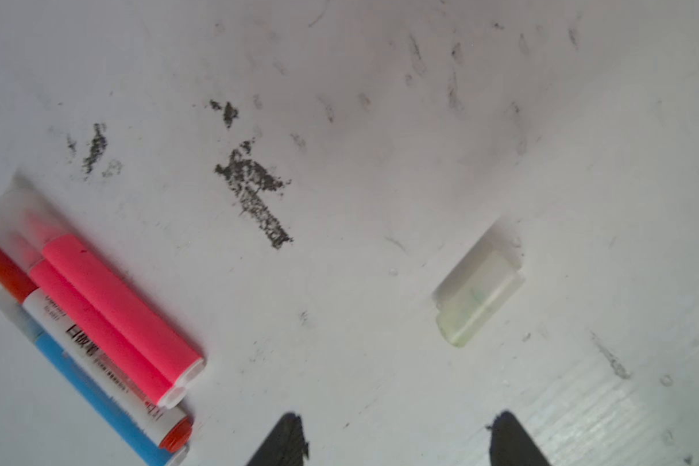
**If the gripper ignored the item closer to the image's top edge, which of the blue pen located at x=165, y=462 or the pink pen located at x=27, y=212 would it pick?
A. the pink pen B. the blue pen**
B. the blue pen

**Holding the gripper still, which way must the blue pen located at x=165, y=462 be shifted, left or right as the camera sees it, to end up at the gripper?
A. right B. left**
A. right

**From the camera's view, which way, left or right, would the blue pen located at x=165, y=462 need to slide to meet the gripper?
A. right B. left**
A. right

